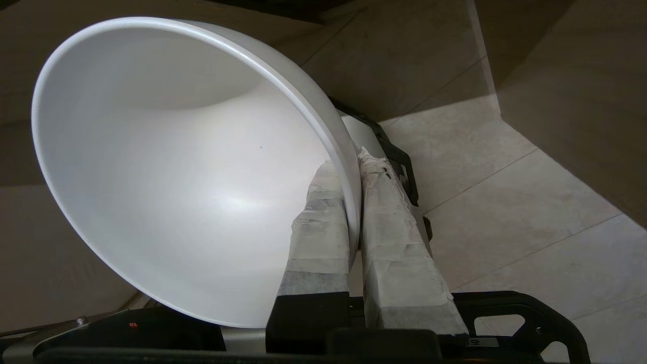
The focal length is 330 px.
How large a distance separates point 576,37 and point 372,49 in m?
0.637

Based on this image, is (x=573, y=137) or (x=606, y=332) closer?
(x=573, y=137)

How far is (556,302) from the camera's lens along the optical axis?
1219mm

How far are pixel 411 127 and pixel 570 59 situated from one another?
613mm

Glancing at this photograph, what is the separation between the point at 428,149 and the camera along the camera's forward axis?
1.085 m

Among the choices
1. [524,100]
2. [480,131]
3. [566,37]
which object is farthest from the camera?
[480,131]

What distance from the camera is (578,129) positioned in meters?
0.495

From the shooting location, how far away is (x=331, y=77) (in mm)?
1059

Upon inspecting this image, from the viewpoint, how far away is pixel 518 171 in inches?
41.43

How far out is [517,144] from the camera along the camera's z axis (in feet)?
3.335

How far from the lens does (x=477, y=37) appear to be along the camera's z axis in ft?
2.982

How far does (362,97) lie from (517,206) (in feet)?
2.099

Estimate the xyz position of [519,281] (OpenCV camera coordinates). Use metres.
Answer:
(0.728, 0.369, 1.214)

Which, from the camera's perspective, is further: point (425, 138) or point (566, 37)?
point (425, 138)

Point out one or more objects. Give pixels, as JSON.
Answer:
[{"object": "dish", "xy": [167, 167]}]

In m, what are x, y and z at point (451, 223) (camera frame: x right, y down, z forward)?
(0.454, 0.147, 1.178)

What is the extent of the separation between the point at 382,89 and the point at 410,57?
125mm

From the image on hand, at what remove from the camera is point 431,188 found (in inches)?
44.83
